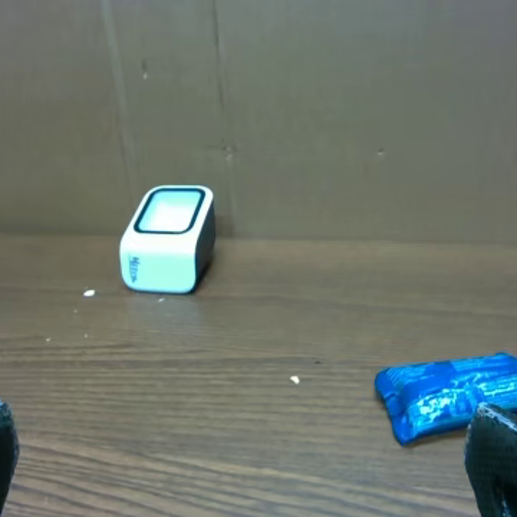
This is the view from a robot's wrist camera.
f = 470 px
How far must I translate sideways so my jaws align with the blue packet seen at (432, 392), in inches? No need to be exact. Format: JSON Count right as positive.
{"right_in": 5}
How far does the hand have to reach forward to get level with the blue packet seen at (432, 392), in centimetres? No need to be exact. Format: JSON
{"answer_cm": 18}
